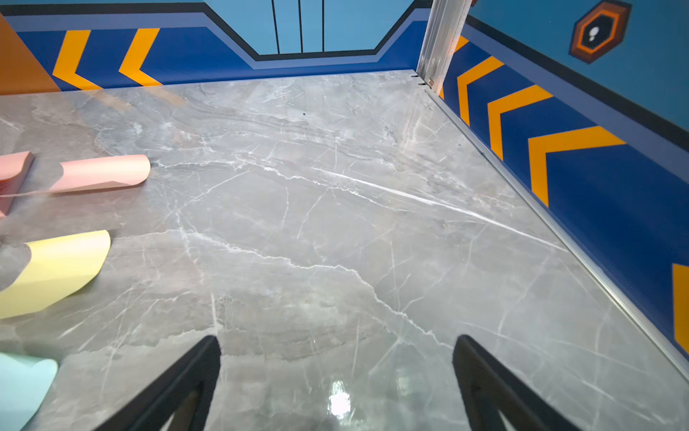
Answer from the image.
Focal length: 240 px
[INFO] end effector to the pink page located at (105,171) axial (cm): 14.6
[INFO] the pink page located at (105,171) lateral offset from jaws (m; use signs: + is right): -0.212
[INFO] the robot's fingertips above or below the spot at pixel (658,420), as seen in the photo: above
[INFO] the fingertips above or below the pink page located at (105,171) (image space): below
